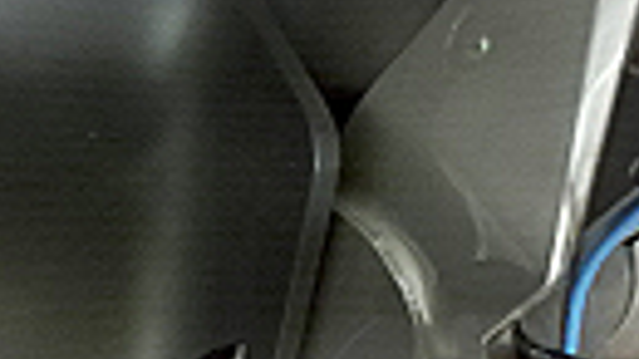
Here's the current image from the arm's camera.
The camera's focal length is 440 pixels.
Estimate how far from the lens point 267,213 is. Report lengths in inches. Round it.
around 5 in
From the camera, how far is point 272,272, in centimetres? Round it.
around 14 cm
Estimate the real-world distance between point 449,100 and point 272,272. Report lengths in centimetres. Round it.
around 7 cm
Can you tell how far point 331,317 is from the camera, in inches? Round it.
around 6 in
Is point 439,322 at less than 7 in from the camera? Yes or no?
yes
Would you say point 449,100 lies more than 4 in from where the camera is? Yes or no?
yes
